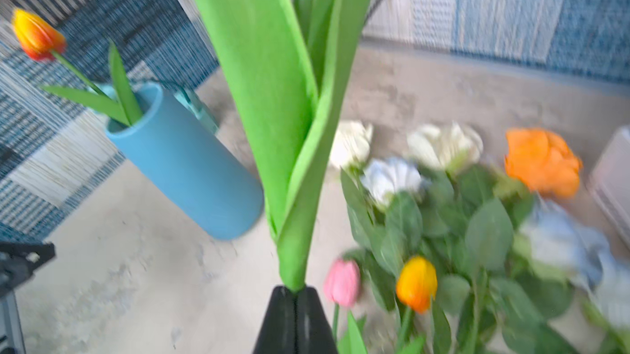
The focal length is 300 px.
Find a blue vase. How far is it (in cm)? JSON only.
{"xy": [177, 153], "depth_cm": 32.7}
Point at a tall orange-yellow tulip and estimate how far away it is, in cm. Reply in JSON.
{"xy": [42, 41], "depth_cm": 27.9}
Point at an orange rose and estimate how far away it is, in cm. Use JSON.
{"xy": [544, 163], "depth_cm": 30.8}
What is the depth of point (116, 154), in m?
0.702
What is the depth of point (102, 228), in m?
0.550
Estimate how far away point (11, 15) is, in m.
0.511
